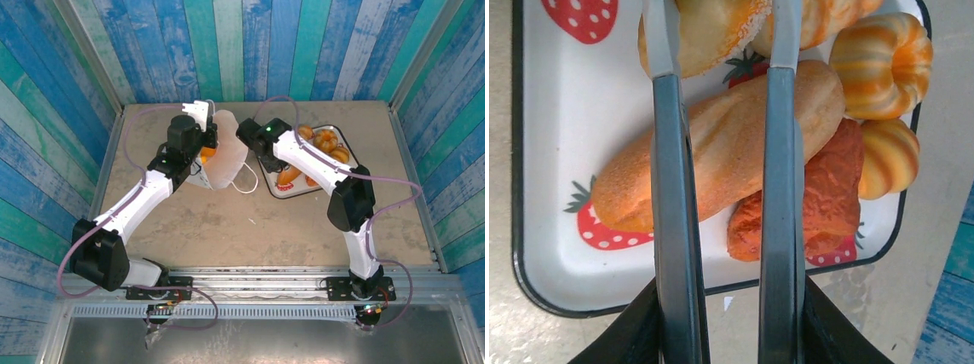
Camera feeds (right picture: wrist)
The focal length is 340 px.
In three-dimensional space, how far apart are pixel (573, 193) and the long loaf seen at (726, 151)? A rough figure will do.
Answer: 10 cm
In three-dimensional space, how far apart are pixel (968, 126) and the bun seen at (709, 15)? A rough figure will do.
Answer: 44 cm
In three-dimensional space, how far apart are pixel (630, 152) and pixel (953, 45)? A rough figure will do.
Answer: 39 cm
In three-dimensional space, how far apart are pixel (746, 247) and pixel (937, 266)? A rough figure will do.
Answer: 35 cm
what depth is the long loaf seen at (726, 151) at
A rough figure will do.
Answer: 19 cm
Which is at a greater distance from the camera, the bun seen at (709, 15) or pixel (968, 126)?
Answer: Pixel (968, 126)
